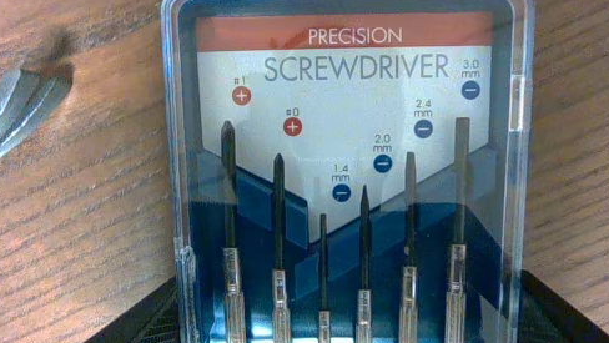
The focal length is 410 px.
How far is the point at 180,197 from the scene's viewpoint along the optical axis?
0.08 meters

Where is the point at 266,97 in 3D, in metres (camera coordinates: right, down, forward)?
(-0.007, -0.014, 0.078)

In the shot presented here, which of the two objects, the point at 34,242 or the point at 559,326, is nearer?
the point at 559,326

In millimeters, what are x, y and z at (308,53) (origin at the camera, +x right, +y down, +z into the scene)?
(1, -22, 76)

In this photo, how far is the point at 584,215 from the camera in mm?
94

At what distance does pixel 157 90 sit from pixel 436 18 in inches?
2.51

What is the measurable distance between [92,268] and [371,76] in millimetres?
83

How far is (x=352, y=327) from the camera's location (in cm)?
8.2

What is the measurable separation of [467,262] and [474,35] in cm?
4.4

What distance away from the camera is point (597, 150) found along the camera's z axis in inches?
3.59

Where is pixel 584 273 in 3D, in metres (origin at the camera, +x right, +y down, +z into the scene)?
(0.068, 0.025, 0.096)

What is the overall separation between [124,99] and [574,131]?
106 millimetres

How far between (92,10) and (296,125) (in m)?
0.06

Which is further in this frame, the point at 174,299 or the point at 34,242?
the point at 34,242

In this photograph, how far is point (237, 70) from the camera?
0.254ft

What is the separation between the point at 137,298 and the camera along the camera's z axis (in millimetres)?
105

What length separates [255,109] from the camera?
7.9cm

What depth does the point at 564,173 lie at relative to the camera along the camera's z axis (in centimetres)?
9.3

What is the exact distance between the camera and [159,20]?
0.306 ft

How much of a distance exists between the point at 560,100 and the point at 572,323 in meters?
0.05
